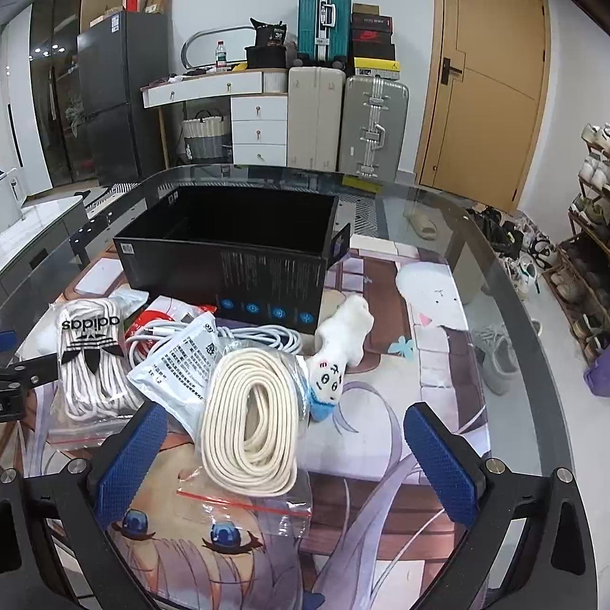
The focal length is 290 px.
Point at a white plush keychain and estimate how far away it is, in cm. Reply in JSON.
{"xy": [341, 335], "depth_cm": 18.4}
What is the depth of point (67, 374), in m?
0.14
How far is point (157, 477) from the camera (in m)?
0.15
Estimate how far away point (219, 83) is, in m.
1.18
